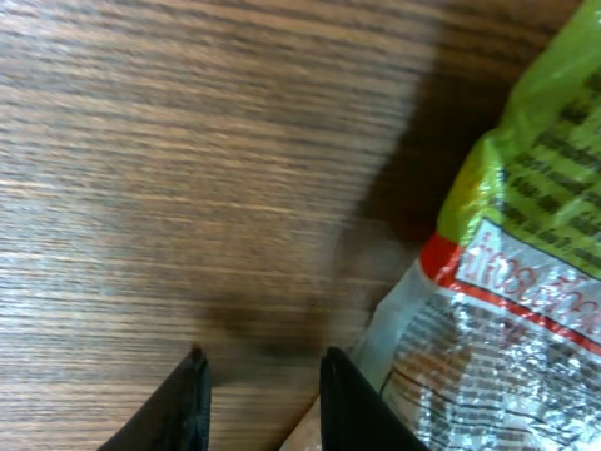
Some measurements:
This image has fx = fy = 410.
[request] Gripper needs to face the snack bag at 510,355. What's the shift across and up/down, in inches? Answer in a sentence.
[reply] For the TCP to aim directly at the snack bag at 510,355, the required in-plane correction is 2.1 in right and 0.3 in up.
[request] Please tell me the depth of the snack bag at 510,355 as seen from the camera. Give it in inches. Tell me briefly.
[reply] The snack bag at 510,355 sits 3.5 in from the camera.
